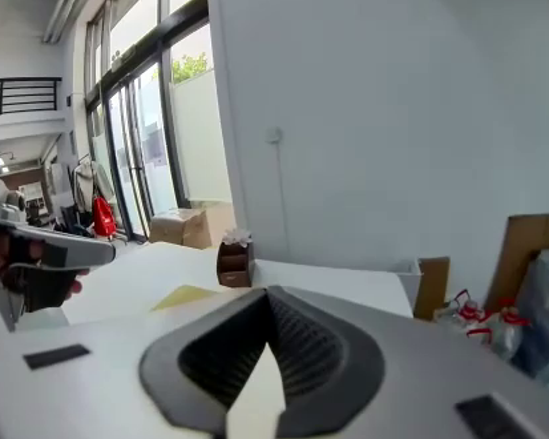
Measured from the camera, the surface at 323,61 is 84.8 centimeters away.
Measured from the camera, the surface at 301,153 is 108.7 centimeters away.
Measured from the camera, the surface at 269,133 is 112.4 centimeters away.
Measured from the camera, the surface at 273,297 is 10.6 centimeters away.
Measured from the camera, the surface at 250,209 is 136.7 centimeters away.
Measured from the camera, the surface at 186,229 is 156.4 centimeters away.
